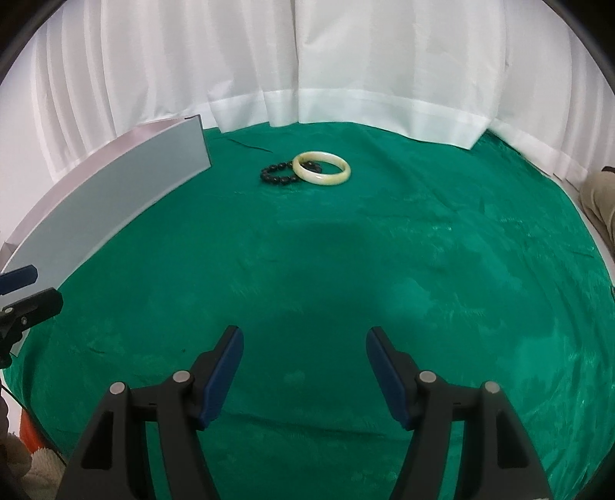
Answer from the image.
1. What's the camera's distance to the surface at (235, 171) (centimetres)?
33.6 cm
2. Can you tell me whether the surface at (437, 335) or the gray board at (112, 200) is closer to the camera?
The surface at (437, 335)
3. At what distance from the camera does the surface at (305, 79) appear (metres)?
0.400 m
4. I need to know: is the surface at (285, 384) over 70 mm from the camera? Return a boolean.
True
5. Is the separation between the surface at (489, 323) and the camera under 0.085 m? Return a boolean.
False
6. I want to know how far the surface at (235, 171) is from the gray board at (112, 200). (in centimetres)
19.6 cm
